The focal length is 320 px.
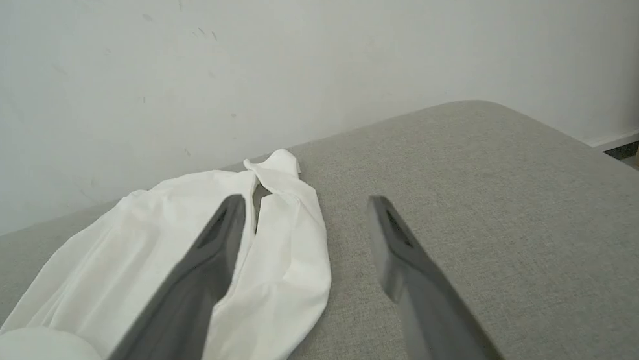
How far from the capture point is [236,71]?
58.8cm

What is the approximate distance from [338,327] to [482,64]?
60.9 cm

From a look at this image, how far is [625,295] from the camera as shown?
212 mm

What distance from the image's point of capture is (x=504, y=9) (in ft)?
1.913

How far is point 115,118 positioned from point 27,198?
30.7cm

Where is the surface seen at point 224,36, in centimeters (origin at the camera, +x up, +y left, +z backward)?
(25.7, 17.0, -55.3)

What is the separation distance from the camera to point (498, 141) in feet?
1.294

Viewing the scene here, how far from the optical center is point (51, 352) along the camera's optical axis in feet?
0.806

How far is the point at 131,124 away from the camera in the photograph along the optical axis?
618 millimetres

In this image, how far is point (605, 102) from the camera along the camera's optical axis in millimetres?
717

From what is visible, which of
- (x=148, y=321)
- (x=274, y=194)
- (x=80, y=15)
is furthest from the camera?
(x=80, y=15)

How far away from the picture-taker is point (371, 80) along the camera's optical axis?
24.68 inches

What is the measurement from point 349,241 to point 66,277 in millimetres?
314

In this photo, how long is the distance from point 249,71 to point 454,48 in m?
0.399

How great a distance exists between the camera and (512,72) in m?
0.653

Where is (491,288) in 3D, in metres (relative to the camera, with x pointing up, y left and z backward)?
(-0.078, -0.123, -0.235)

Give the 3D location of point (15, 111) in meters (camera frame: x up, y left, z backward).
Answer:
(0.132, 0.589, -0.575)

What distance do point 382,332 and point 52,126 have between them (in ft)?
2.346

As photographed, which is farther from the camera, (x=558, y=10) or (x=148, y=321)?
(x=558, y=10)

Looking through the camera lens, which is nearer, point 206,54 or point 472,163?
point 472,163

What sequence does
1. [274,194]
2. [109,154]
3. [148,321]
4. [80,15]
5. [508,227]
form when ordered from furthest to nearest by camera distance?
[109,154] > [80,15] > [274,194] > [508,227] > [148,321]

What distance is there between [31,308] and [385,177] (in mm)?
396

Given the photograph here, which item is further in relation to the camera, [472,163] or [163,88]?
[163,88]
